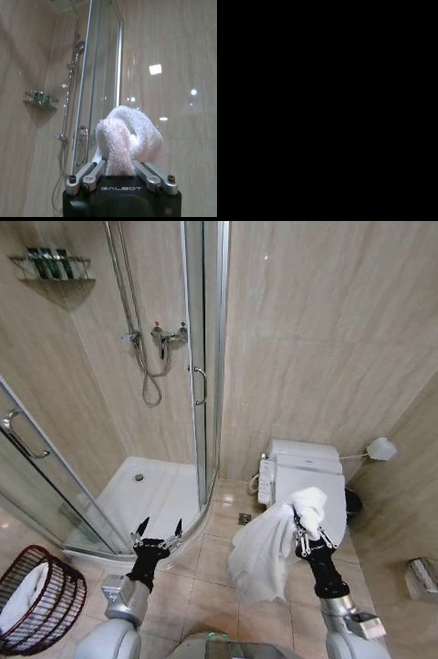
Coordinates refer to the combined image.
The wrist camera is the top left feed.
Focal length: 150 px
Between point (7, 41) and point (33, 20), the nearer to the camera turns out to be point (7, 41).
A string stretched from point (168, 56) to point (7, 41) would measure 1.4 m.
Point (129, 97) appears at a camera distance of 1.2 m.
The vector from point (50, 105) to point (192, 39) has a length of 1.3 m.
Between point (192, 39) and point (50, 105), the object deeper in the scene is point (50, 105).
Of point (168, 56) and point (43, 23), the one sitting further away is point (43, 23).
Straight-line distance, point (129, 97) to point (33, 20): 1.2 m.
